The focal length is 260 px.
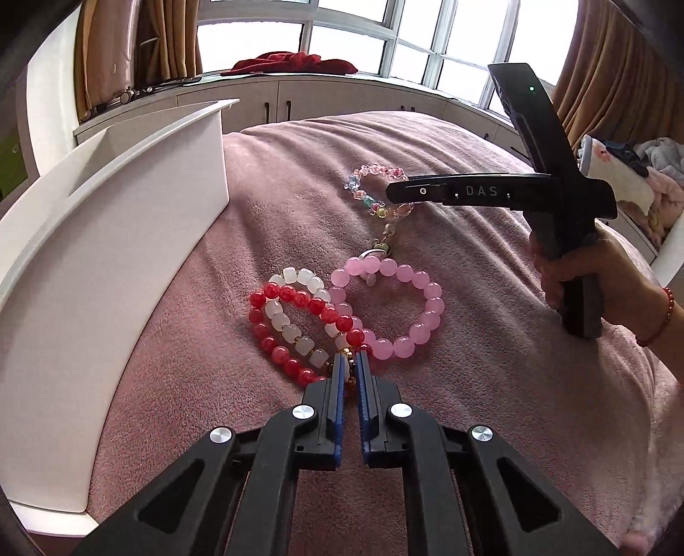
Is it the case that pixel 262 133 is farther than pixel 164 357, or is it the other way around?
pixel 262 133

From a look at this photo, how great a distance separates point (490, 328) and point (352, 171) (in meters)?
0.21

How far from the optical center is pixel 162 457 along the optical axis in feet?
0.28

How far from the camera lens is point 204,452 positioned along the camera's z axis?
5.5 centimetres

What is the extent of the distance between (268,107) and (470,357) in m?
0.97

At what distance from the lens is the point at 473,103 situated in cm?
149.0

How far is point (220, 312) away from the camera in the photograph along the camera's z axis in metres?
0.15

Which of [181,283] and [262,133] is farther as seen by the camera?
[262,133]

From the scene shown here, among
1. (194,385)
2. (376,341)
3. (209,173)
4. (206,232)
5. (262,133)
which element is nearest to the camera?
(194,385)

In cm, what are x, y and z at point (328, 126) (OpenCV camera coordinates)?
(-2.5, -27.3, 36.2)

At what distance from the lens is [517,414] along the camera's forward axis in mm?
113

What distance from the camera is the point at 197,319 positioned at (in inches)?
5.50

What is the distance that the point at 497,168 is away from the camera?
33.7 cm

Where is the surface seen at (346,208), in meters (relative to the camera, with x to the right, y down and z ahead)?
(0.002, -0.077, 0.223)

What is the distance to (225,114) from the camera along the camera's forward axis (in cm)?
64.9

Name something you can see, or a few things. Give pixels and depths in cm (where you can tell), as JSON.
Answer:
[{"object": "white box", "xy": [128, 240], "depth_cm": 10.2}, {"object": "white bracelet", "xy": [295, 308]}]

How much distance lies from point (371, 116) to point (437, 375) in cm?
51.1

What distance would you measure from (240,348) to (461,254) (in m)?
0.17
